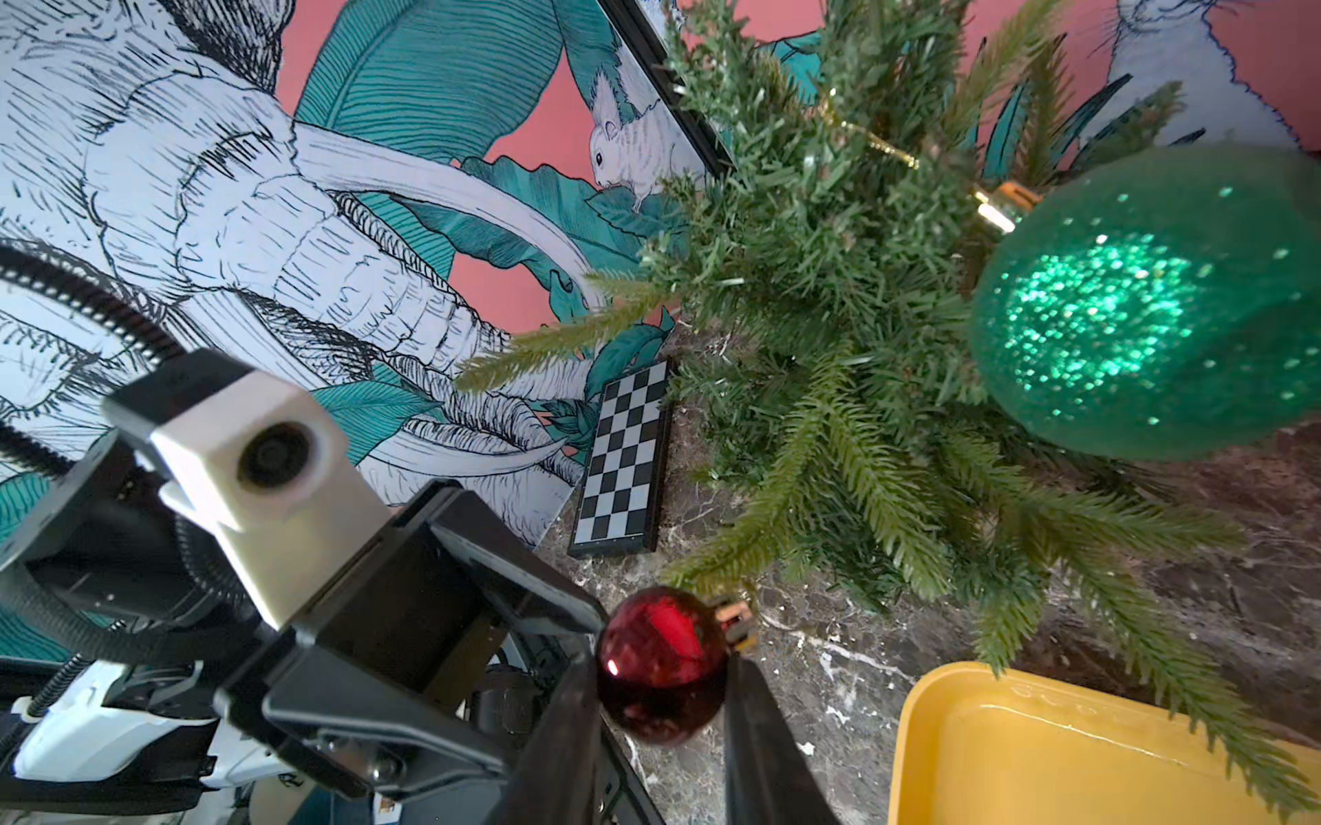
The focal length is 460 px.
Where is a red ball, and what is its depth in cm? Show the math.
Pixel: (656, 643)
Endpoints: (597, 653), (725, 677)
Size in pixels = sqrt((725 - 597)**2 + (677 - 653)**2) = 130 px
Real size ~ 2.5 cm
Distance = focal length * real size / size in pixels = 460 * 2.5 / 130 = 8.8 cm
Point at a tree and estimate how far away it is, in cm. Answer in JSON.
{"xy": [842, 322], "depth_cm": 21.2}
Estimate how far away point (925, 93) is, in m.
0.14
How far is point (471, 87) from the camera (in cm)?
57.4
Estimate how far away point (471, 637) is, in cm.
18.8
